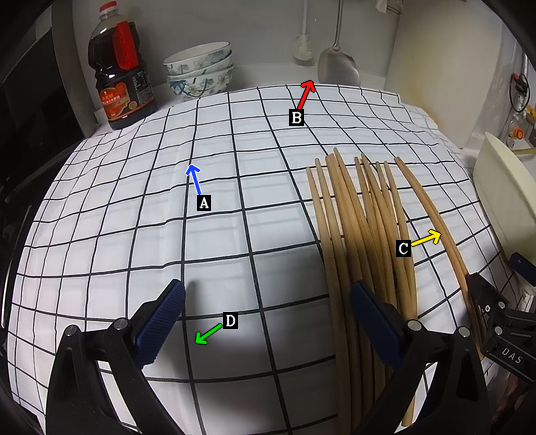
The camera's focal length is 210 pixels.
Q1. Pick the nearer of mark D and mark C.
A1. mark D

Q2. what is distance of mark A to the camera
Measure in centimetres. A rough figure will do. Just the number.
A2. 19

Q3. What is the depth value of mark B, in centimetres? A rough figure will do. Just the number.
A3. 38

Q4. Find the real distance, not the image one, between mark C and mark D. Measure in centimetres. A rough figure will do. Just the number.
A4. 22

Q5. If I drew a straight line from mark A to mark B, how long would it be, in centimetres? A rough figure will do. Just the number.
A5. 36

